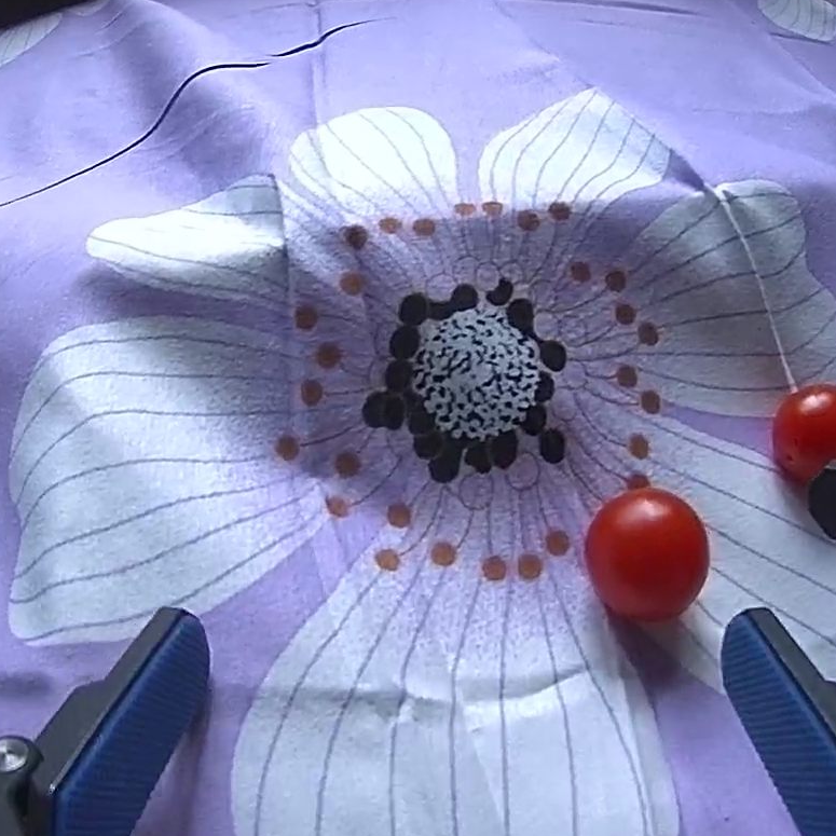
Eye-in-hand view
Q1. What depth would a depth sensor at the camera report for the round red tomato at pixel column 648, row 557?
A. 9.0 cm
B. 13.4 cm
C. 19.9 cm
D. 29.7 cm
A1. B

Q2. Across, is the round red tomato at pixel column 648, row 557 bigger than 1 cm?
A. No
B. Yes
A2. B

